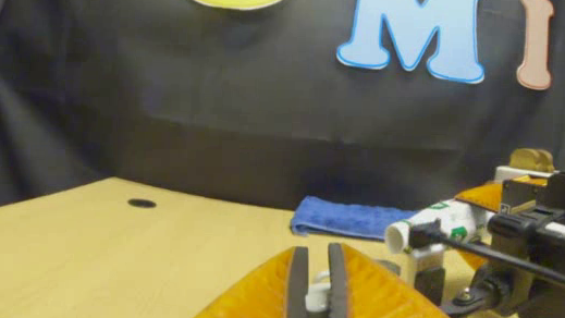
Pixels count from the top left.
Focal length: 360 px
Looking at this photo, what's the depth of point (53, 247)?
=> 0.392 m
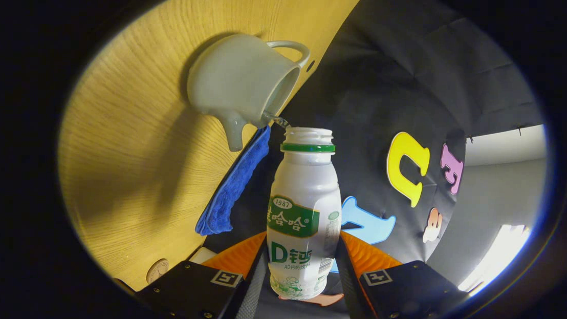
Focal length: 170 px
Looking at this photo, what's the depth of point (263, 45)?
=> 0.067 m
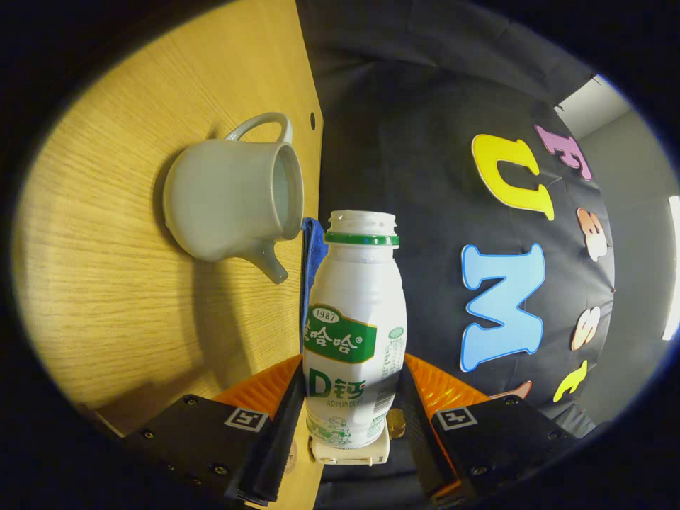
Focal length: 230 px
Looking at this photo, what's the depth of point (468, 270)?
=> 0.403 m
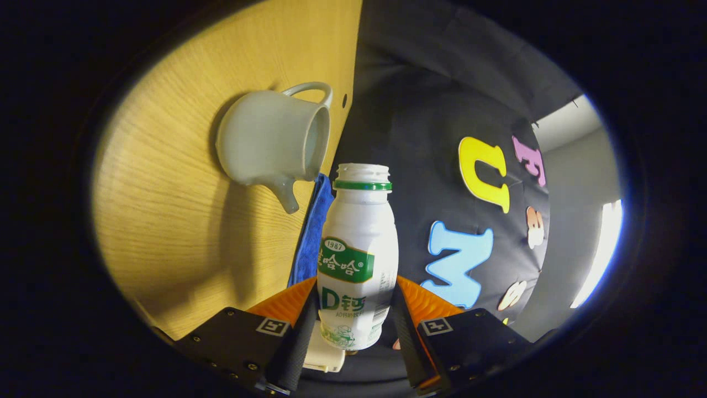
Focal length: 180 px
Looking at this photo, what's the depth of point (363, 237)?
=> 0.092 m
